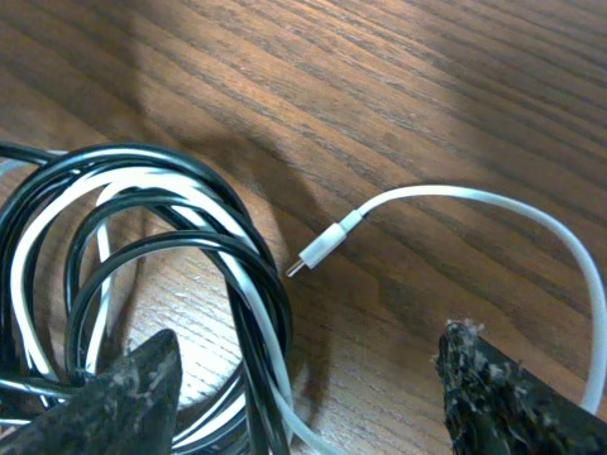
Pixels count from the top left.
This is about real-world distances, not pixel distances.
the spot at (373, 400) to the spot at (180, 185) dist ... 9.1 centimeters
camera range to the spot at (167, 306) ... 14.4 centimeters
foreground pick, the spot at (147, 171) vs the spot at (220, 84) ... the spot at (147, 171)
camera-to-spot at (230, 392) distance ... 12.9 centimeters
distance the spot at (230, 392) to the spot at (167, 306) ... 3.8 centimeters
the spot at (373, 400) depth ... 13.4 centimeters
